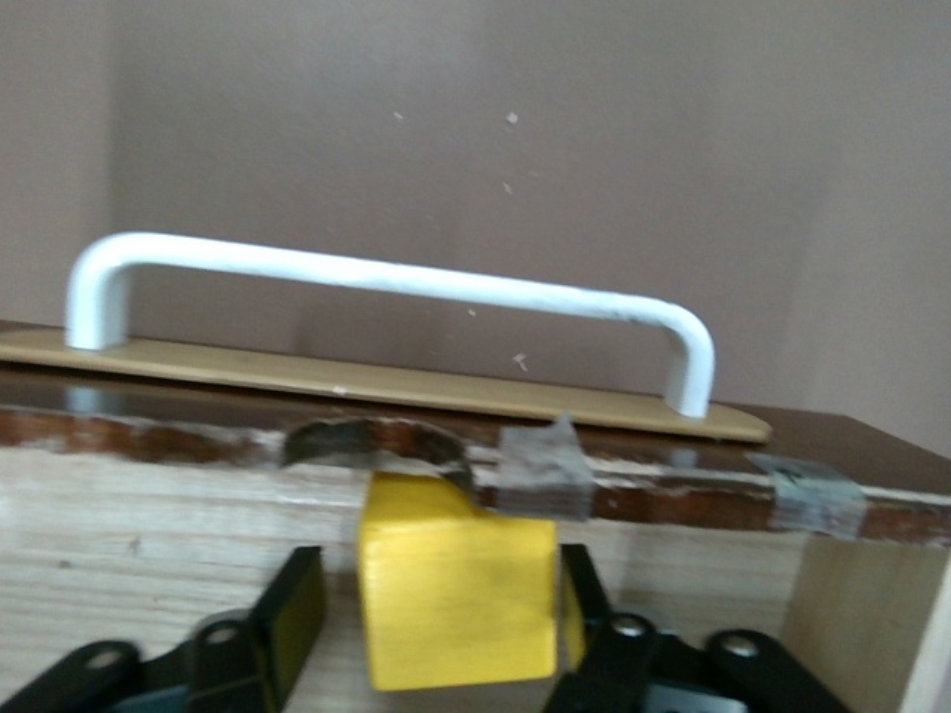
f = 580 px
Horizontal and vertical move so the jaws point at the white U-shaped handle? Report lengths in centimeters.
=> 7.9 centimetres left, then 8.1 centimetres up.
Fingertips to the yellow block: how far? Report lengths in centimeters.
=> Approximately 3.1 centimetres.
